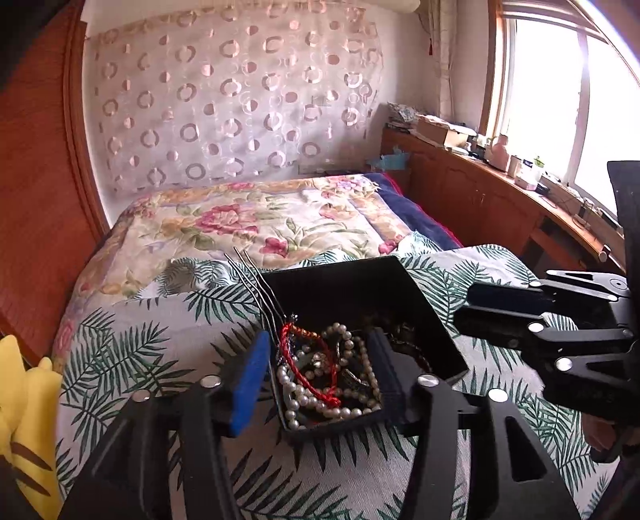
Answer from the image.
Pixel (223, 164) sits 168.7 centimetres from the camera.
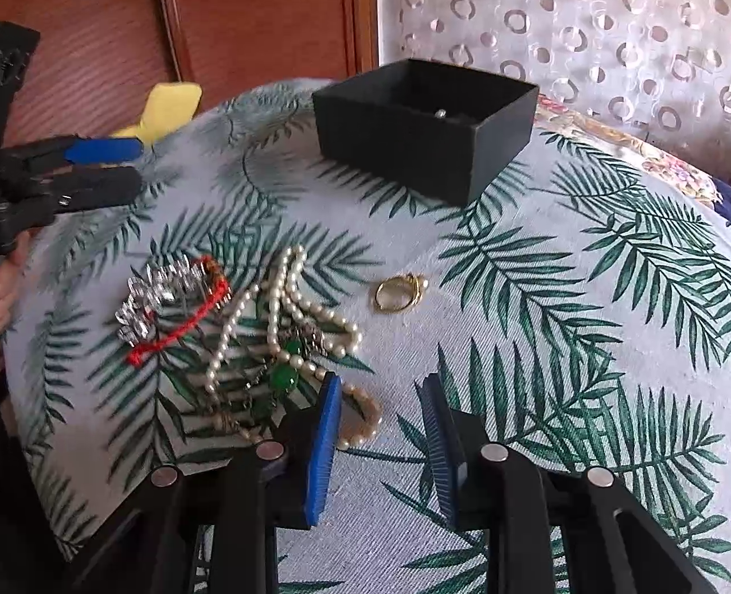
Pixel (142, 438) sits 12.9 centimetres from the camera.
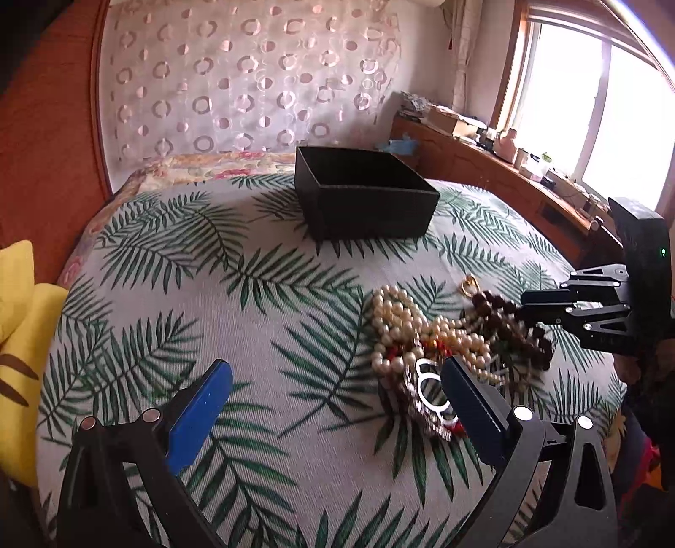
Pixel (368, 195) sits 21.8 centimetres from the camera.
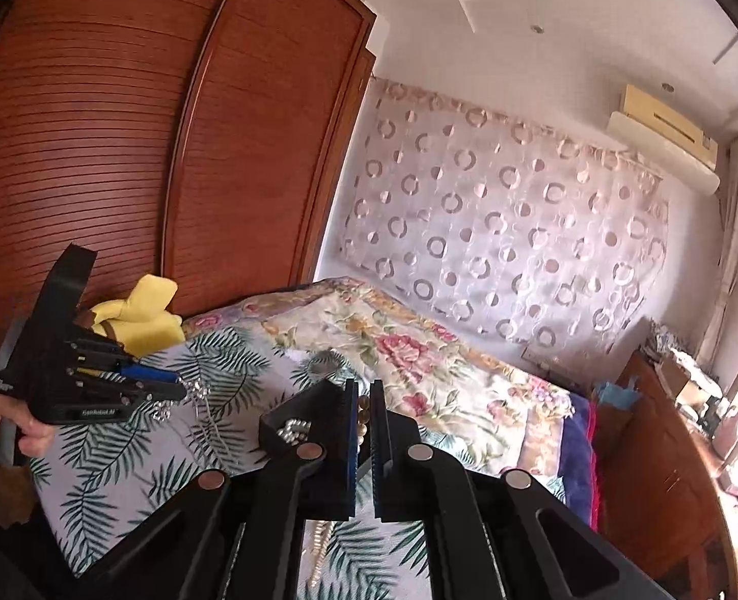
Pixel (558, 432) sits 97.3 centimetres from the camera.
